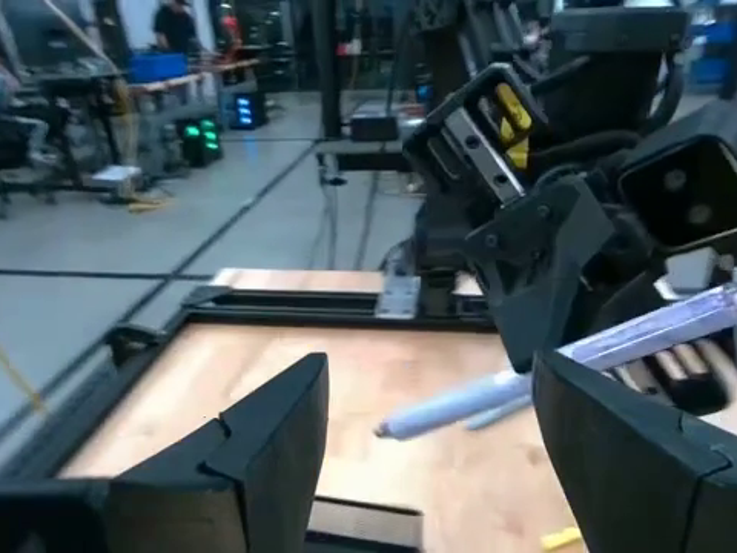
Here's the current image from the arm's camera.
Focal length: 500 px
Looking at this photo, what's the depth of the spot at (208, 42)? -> About 5.163 m from the camera.
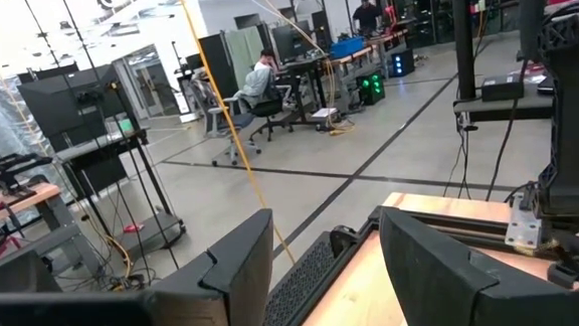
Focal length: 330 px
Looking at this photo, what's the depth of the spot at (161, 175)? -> About 4.396 m from the camera.
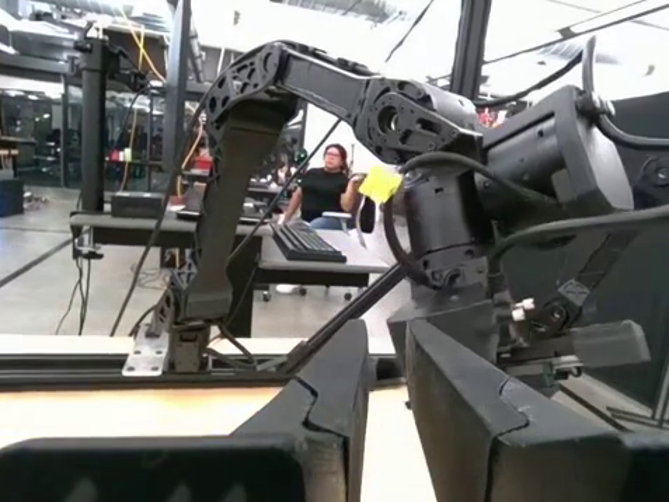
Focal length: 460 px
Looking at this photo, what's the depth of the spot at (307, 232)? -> About 1.404 m from the camera.
